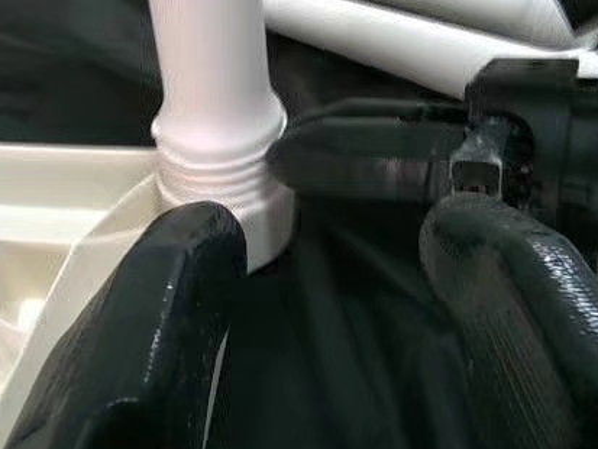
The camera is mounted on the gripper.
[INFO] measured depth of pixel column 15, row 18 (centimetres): 36.9
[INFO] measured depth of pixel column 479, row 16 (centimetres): 35.6
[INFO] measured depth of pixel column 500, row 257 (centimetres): 7.3
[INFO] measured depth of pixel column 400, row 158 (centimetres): 15.8
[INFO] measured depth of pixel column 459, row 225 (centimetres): 8.7
